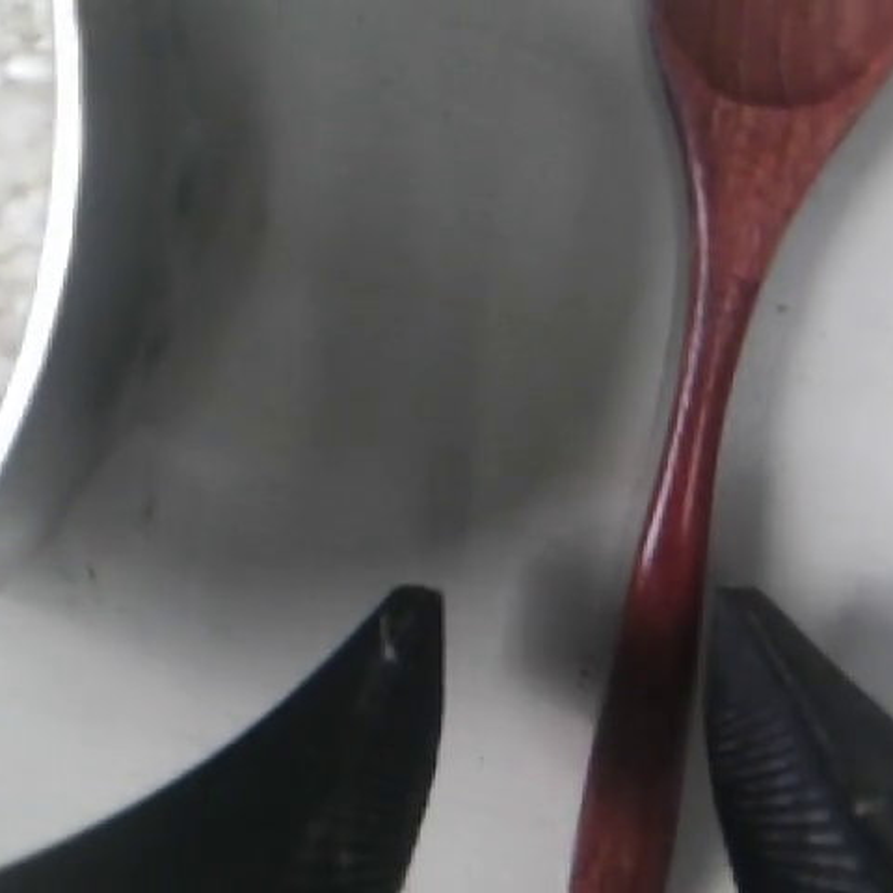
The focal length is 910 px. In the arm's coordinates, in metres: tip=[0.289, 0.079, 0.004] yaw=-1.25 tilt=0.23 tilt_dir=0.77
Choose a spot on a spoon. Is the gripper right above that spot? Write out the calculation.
Spoon: pixel (771, 79)
Spot straight below the gripper: (593, 594)
Gap right in the picture ~ 0.022 m
Gap up in the picture ~ 0.075 m
Picture right, in the arm's axes = (cos(yaw), sin(yaw)) = (cos(-1.25), sin(-1.25)) = (0.315, -0.949)
Picture up, in the arm's axes = (-sin(yaw), cos(yaw)) = (0.949, 0.315)
Move = gap right * picture right + gap up * picture up = 0.022 * (0.315, -0.949) + 0.075 * (0.949, 0.315) = (0.078, 0.003) m
New position = tip + move = (0.289, 0.079) + (0.078, 0.003) = (0.367, 0.082) m
Length of the move = sqrt(0.078**2 + 0.003**2) = 0.078 m
Lined up (within 0.02 m)? 0.078 >= 0.02, so no
